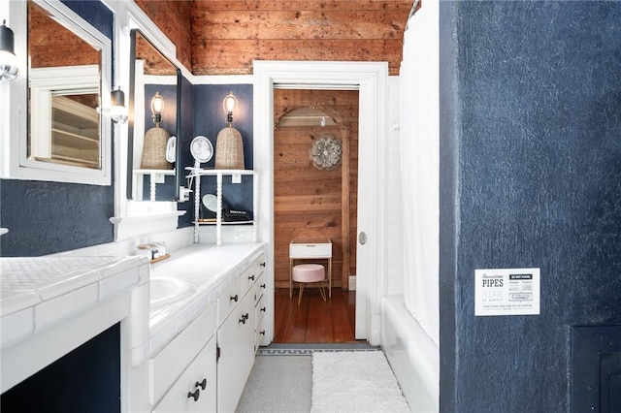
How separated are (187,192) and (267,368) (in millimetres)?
1423

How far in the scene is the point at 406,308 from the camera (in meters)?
2.37

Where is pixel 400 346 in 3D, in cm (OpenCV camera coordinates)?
(57, 89, 213)

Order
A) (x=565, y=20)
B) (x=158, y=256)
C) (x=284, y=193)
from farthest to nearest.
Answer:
(x=284, y=193), (x=158, y=256), (x=565, y=20)

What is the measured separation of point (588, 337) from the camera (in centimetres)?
91

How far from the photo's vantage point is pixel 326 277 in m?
4.63

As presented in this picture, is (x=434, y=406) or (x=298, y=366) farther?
(x=298, y=366)

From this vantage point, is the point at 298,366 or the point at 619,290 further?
the point at 298,366

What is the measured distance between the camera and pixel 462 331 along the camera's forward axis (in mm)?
917

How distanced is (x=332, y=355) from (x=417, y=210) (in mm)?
1427

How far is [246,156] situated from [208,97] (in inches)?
23.8

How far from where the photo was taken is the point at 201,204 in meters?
2.87

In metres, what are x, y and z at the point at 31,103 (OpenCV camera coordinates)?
(-0.93, -0.34, 1.12)

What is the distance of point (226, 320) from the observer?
1.65m

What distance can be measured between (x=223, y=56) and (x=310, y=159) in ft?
6.74

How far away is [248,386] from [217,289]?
1117mm

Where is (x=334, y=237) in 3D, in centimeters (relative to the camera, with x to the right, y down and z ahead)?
(33, 43, 469)

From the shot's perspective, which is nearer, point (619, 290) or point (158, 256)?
point (619, 290)

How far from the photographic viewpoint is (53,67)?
122cm

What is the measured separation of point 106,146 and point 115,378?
1.18 meters

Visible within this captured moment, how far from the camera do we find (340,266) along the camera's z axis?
4.69 m

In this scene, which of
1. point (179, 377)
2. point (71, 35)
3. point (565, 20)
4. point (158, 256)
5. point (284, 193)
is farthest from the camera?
point (284, 193)

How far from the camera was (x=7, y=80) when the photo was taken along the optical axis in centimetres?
103
